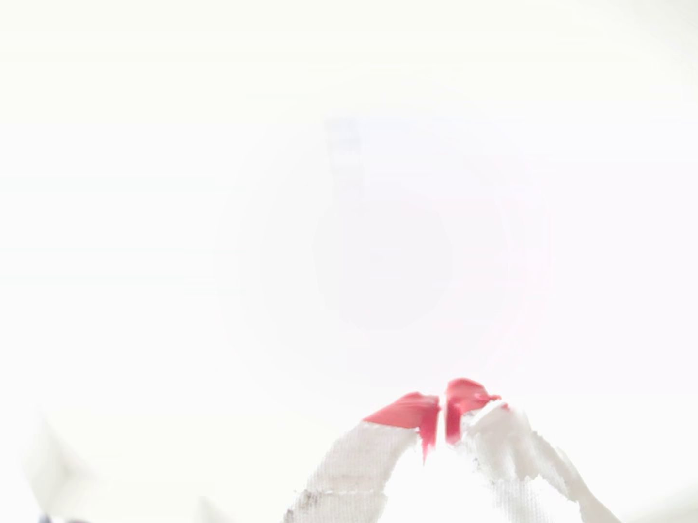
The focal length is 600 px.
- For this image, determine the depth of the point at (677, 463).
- About 26.3 centimetres.
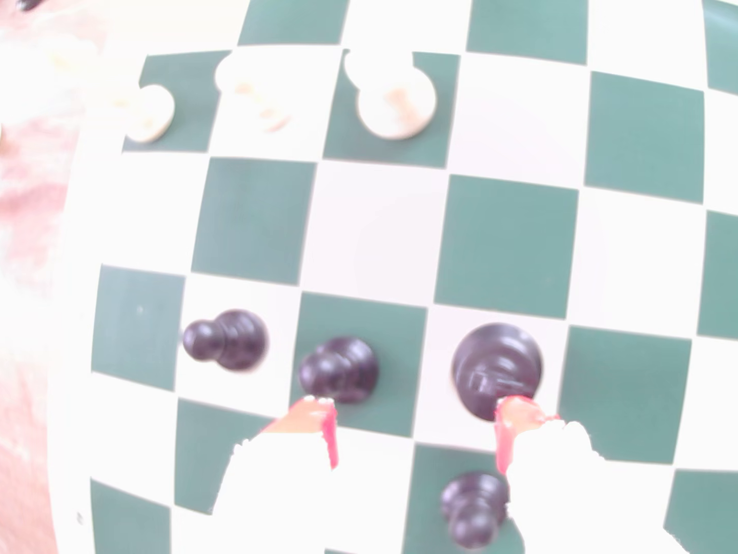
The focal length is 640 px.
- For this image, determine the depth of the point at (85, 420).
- About 19.1 centimetres.
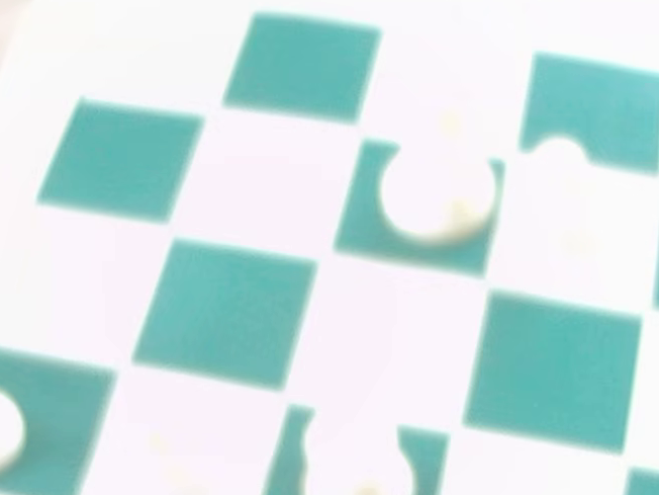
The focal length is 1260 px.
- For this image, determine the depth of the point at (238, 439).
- About 26.5 centimetres.
